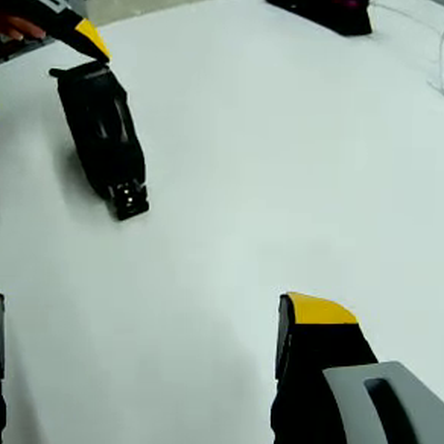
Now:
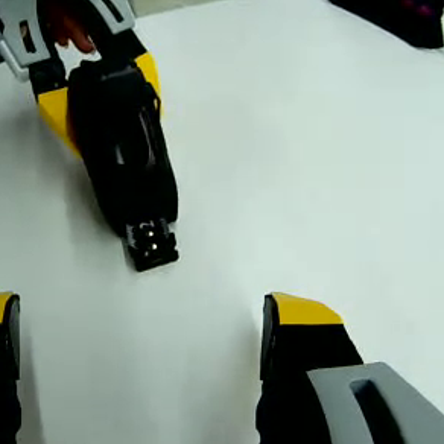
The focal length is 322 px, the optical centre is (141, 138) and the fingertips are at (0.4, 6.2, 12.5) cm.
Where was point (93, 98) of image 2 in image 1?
[80, 90]
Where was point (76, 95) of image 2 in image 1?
[66, 89]
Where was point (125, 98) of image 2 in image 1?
[103, 89]
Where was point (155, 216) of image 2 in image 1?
[129, 178]
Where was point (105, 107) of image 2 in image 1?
[89, 96]
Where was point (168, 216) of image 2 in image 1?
[138, 178]
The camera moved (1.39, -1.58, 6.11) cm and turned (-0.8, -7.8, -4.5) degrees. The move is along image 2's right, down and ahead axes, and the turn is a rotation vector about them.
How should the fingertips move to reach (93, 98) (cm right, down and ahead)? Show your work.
Same point in image 1: (80, 90)
Lens distortion: small
Without the rotation = (80, 90) rotated by (0.8, 7.8, 4.5) degrees = (128, 83)
Disparity in x = 128 − 93 = 35 px
Pixels from centre = 128 − 141 = -13 px
Depth = (focal length × move right − pixels from centre × move ahead) / disparity = (322 × 1.39 − (-13) × 6.11) / 35 = (447.58 − (-79.43)) / 35 = 527.01 / 35 = 15.1 cm
Right of the camera = (x − centre x) × depth / focal length = (93 − 141) × 15.1 / 322 = -2.3 cm
Down from the camera = (y − centre y) × depth / focal length = (98 − 138) × 15.1 / 322 = -1.9 cm
Offset = (right, down, depth) − fingertips = (-2.3, -1.9, 15.1) − (0.4, 6.2, 12.5) = (-2.7, -8.1, 2.6) cm
Between the fingers? no
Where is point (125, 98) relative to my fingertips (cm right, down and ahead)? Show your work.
Same point in image 1: (103, 89)
Lens distortion: small
Without the rotation = (103, 89) rotated by (0.8, 7.8, 4.5) degrees = (151, 84)
Disparity in x = 151 − 125 = 26 px
Pixels from centre = 151 − 141 = 10 px
Depth = (focal length × move right − pixels from centre × move ahead) / disparity = (322 × 1.39 − 10 × 6.11) / 26 = (447.58 − 61.1) / 26 = 386.48 / 26 = 14.9 cm
Right of the camera = (x − centre x) × depth / focal length = (125 − 141) × 14.9 / 322 = -0.7 cm
Down from the camera = (y − centre y) × depth / focal length = (98 − 138) × 14.9 / 322 = -1.9 cm
Offset = (right, down, depth) − fingertips = (-0.7, -1.9, 14.9) − (0.4, 6.2, 12.5) = (-1.1, -8.1, 2.4) cm
Between the fingers? no
